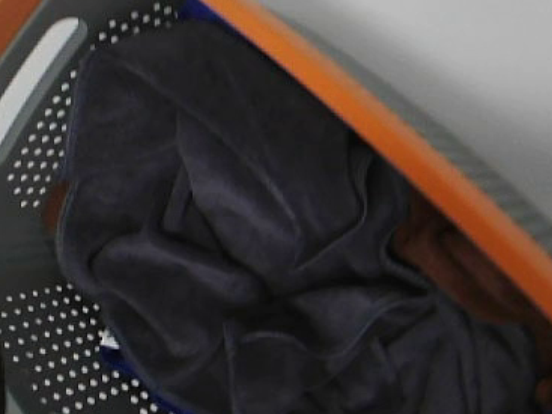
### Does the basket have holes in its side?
Yes, many small ones.

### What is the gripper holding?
No gripper is visible in the photo.

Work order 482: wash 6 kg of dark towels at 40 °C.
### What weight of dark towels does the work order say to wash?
The work order says to wash 6 kg of dark towels.

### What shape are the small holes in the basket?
Round.

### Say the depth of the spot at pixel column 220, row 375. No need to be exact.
approx. 460 mm

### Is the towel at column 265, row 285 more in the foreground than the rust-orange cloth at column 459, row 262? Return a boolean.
false

